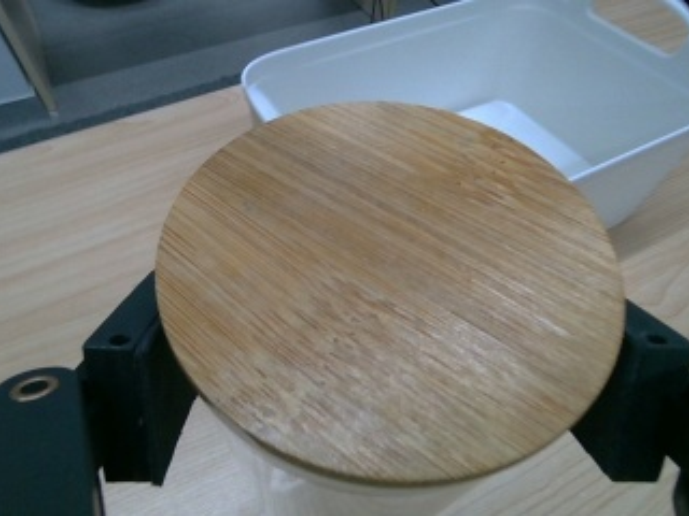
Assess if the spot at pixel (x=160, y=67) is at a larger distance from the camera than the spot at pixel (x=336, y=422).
yes
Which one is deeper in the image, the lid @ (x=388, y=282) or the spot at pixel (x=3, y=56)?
the spot at pixel (x=3, y=56)
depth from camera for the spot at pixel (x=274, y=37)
1605 mm
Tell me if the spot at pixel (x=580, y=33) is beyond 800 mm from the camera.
no
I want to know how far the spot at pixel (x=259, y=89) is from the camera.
297 mm
